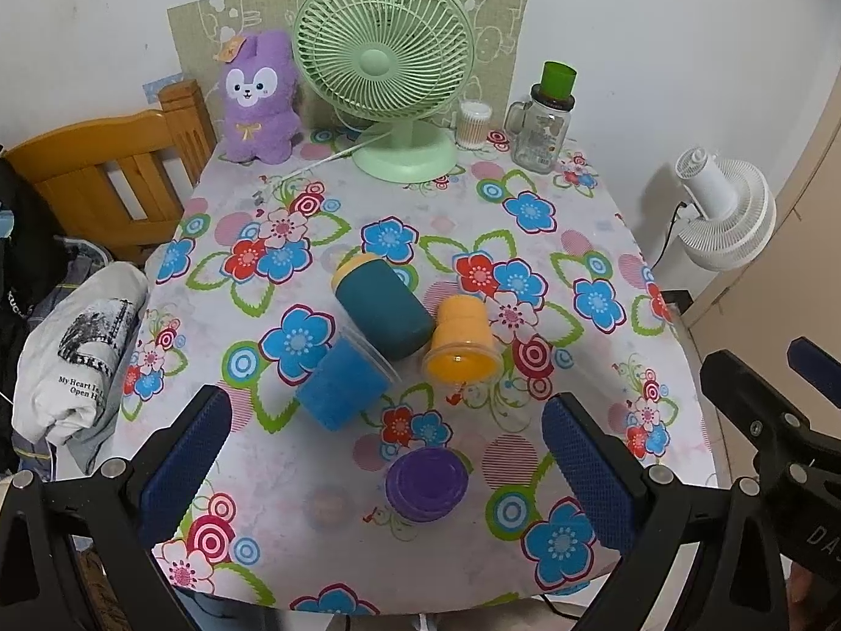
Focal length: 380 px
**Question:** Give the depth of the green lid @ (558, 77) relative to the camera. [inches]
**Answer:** about 17.9 inches

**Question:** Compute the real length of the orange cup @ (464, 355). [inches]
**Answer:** about 3.5 inches

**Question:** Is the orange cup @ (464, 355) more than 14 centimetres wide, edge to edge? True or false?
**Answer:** false

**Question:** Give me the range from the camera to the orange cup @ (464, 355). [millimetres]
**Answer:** about 344 millimetres

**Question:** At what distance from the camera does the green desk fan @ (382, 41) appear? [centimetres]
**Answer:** about 34.6 centimetres

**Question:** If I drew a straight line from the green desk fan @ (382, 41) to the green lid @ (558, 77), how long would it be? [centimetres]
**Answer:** about 28.7 centimetres

